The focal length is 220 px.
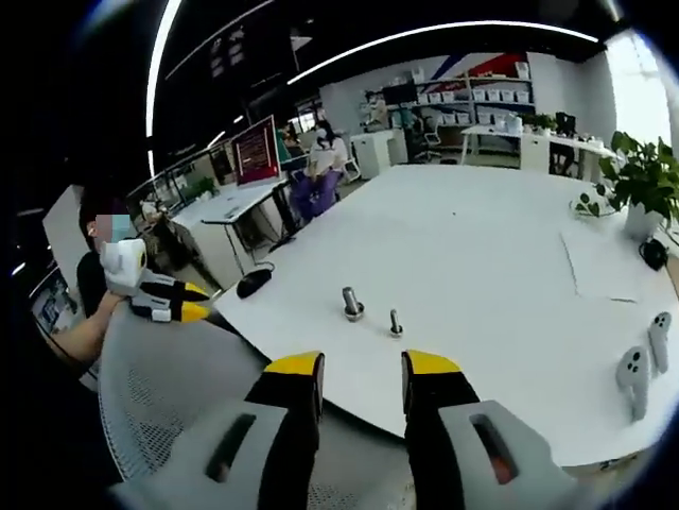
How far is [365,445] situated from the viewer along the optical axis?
0.213 metres

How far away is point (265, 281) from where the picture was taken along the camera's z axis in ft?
1.895

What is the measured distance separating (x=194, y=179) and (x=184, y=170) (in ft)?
1.197

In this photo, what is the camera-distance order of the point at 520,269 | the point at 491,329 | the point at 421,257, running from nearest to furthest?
the point at 491,329
the point at 520,269
the point at 421,257

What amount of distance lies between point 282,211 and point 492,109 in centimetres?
502.3

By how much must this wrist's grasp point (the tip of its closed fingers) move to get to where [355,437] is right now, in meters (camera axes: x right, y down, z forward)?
(-0.006, 0.189, 0.099)

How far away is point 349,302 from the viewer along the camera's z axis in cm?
38.1

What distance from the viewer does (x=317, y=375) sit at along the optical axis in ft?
0.277

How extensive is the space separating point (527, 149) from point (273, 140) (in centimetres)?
279.2

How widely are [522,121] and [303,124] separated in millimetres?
4805

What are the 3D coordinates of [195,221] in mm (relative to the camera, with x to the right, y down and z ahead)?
(-1555, -329, 1822)

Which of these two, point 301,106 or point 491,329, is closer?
point 491,329

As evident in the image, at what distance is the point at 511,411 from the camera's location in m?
0.182

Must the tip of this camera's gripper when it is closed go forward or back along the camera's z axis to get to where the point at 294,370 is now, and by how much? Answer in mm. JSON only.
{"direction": "back", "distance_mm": 43}

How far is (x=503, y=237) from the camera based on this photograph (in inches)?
18.65

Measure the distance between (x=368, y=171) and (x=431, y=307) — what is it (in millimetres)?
3650

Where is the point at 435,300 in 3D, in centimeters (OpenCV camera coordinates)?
(15.4, 8.4, 38.8)

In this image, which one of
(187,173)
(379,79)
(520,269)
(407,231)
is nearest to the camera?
(520,269)

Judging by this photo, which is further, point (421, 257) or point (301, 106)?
point (301, 106)

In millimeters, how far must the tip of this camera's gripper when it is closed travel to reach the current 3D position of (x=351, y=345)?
247

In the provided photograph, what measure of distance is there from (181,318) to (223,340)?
0.520ft

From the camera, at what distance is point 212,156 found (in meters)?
4.065

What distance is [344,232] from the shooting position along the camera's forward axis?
0.700 metres

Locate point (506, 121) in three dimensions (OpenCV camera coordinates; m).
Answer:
(2.115, -1.820, 2.119)

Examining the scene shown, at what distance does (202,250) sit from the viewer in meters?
1.846

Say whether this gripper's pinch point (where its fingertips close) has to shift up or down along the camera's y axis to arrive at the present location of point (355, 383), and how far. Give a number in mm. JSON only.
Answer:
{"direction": "down", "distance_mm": 136}
